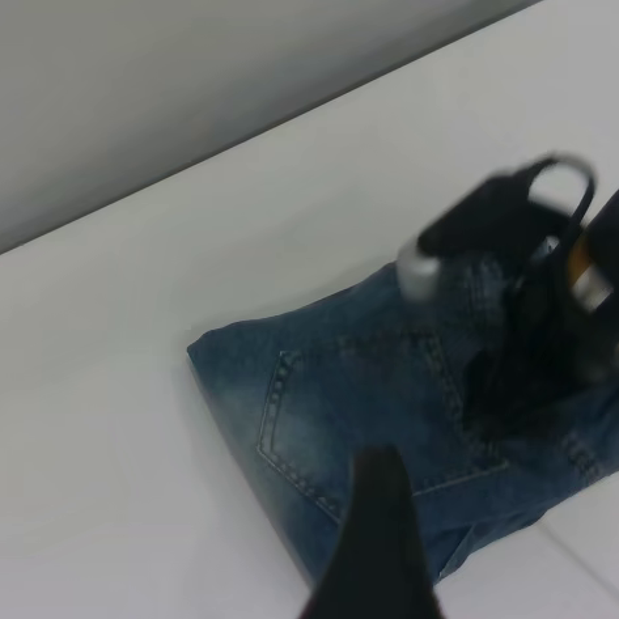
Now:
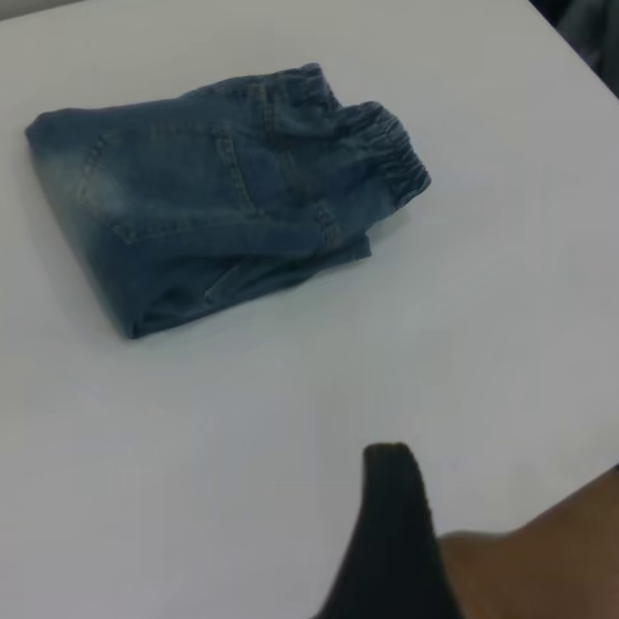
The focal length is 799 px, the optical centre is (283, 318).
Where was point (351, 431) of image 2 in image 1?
out of view
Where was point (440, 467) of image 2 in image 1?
out of view
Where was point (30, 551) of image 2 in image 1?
out of view
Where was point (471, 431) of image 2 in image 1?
out of view
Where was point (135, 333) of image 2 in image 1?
out of view
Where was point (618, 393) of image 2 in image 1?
out of view
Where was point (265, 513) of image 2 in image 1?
out of view
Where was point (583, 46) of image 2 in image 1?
out of view
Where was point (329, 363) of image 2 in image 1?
out of view
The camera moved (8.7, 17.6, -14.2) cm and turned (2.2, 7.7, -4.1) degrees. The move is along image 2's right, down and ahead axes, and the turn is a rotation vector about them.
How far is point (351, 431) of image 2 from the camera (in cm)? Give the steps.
Same point in image 1: out of view, so can't triangulate
Depth by eye: about 57.7 cm
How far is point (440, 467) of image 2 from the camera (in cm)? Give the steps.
Same point in image 1: out of view, so can't triangulate
Depth by eye: about 56.9 cm
